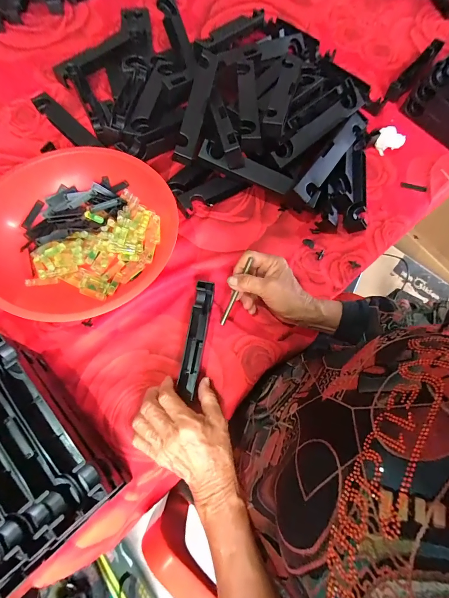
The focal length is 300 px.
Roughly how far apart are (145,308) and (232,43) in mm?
586

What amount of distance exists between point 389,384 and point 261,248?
0.29 m

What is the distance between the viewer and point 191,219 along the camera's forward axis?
1.568ft

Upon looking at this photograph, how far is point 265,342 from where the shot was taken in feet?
1.32

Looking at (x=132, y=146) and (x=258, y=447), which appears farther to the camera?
(x=132, y=146)

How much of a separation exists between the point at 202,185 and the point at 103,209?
162 mm

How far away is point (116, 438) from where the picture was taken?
0.36 metres

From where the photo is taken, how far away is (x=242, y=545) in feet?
0.93

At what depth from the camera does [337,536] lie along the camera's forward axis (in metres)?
0.18

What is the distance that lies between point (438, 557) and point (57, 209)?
0.52 metres

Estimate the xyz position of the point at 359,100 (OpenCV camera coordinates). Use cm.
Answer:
(23.2, -34.1, 51.7)

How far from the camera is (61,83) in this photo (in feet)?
1.80

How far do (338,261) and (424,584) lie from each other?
0.40 m

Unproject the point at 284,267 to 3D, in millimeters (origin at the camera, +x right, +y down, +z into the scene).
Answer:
(77, -40, 385)

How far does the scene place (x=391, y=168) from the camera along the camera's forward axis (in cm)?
55.3

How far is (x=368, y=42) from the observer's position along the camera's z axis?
0.67 meters

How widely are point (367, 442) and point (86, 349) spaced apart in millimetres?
337

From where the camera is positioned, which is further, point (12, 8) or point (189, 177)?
point (12, 8)

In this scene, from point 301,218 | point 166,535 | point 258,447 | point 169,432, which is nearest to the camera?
point 169,432

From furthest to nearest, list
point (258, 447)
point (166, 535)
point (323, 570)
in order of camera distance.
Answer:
point (166, 535), point (258, 447), point (323, 570)

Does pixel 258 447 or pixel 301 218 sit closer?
pixel 258 447

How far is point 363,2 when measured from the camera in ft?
2.28

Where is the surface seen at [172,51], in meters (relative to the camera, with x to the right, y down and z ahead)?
(-0.094, -0.445, 0.540)
